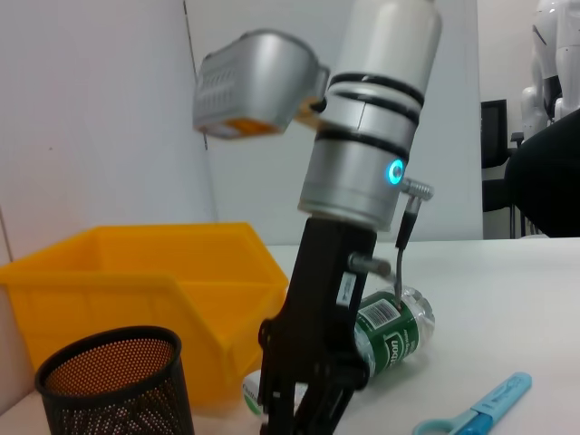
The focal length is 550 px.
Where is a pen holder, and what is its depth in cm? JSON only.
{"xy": [105, 371], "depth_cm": 35.8}
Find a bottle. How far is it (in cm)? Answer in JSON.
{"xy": [390, 334], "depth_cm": 43.9}
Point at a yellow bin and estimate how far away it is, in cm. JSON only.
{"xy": [206, 283], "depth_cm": 55.2}
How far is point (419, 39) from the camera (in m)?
0.305
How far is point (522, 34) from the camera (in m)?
2.520
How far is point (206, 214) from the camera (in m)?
0.853
